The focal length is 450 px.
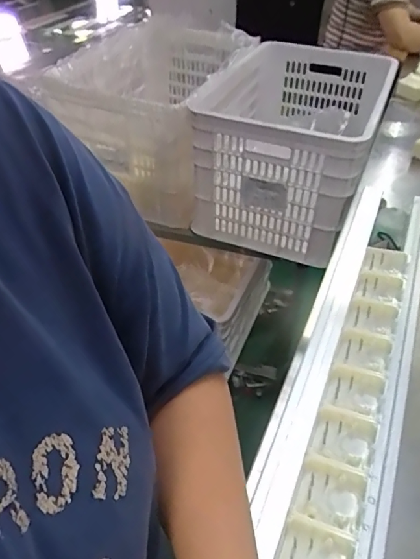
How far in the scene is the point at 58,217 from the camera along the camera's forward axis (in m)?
0.216

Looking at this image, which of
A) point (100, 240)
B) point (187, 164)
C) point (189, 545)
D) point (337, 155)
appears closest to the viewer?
point (100, 240)

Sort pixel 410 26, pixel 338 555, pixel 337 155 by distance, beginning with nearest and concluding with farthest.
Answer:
pixel 338 555 → pixel 337 155 → pixel 410 26

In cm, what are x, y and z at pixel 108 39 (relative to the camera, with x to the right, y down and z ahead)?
(-28.8, -68.5, 128.6)

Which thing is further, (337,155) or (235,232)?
(235,232)

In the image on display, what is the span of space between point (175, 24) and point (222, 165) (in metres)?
0.715

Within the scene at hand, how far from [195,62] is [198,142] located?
52.8 cm

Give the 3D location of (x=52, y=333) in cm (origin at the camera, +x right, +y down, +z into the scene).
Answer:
(-7.3, 2.5, 20.8)

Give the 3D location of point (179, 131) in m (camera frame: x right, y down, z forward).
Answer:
(-0.065, -0.314, 0.955)

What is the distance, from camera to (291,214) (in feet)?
3.198

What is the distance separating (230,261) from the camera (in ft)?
4.517

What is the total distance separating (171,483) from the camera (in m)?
0.300

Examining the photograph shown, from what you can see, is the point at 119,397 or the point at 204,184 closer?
the point at 119,397

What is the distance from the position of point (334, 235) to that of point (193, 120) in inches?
14.88

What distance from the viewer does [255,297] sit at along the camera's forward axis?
5.092 feet

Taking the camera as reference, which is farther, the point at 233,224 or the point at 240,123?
the point at 233,224

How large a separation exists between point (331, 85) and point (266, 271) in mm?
610

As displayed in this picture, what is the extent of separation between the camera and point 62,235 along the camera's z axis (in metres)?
0.217

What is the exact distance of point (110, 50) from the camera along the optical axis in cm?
129.8

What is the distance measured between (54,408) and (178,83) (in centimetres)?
138.8

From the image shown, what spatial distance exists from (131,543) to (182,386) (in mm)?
113

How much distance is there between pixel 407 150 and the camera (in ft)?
3.867

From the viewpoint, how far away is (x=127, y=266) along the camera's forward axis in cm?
25.0
